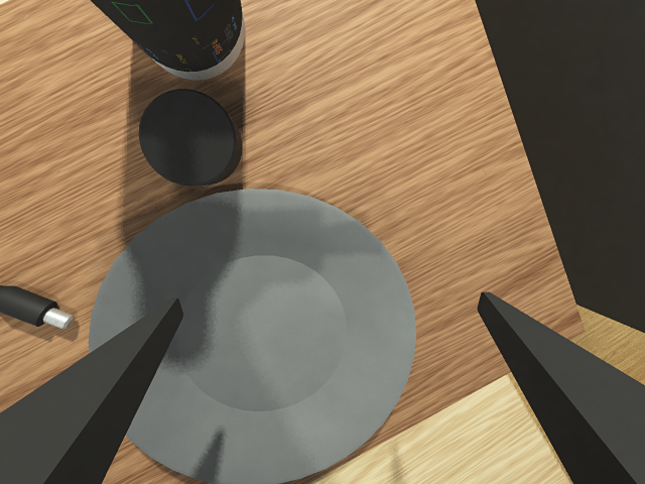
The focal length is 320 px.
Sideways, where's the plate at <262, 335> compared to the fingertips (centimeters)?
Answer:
4.3 cm to the left
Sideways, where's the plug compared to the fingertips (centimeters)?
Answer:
17.1 cm to the left
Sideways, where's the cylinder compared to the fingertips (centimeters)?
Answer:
7.1 cm to the left
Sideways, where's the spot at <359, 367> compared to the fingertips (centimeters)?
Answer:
2.4 cm to the right
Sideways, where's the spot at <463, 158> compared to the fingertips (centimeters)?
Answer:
9.3 cm to the right
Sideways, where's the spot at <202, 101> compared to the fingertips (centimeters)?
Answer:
6.4 cm to the left
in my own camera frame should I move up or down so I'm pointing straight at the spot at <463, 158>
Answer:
Up
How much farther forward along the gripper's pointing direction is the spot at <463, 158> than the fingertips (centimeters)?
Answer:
13.3 cm
